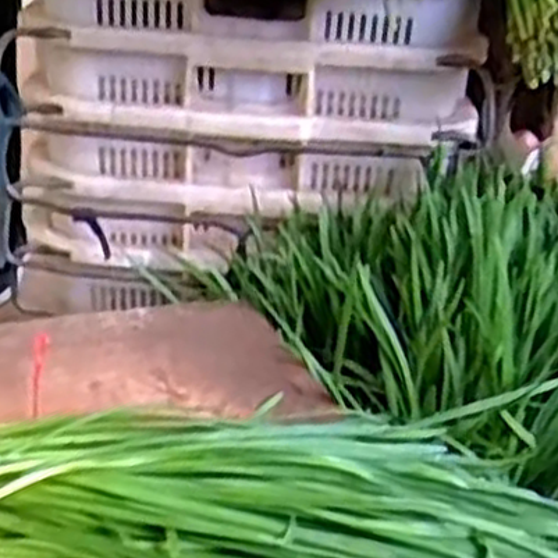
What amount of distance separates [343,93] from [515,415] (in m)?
0.368

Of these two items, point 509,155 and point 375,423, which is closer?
point 375,423

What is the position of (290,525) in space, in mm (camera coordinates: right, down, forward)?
(7, 146, 598)

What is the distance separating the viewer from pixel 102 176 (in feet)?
3.347

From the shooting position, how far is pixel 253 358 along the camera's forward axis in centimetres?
84.4

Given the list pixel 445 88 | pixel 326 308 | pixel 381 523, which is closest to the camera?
pixel 381 523

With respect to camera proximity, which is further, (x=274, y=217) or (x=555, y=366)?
(x=274, y=217)

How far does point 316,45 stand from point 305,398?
36.2cm

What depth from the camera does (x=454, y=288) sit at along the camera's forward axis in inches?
34.25

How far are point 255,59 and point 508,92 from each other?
0.266 m

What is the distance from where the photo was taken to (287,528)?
0.597m

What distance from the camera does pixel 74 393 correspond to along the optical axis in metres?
0.782

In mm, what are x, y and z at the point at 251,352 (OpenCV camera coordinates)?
(-24, 62, 852)

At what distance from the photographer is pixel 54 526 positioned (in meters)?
0.580

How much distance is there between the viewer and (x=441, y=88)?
1023mm

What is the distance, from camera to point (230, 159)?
40.19 inches

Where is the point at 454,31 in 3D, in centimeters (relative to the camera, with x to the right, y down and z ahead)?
(17.2, -24.4, 99.9)

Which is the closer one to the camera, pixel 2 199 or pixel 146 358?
pixel 146 358

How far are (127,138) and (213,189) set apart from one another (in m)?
0.101

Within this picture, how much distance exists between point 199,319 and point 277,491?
0.311 meters

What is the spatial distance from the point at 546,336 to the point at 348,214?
233 mm

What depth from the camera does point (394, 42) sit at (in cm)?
95.7

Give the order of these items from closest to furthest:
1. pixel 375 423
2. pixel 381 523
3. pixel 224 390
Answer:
pixel 381 523 → pixel 375 423 → pixel 224 390
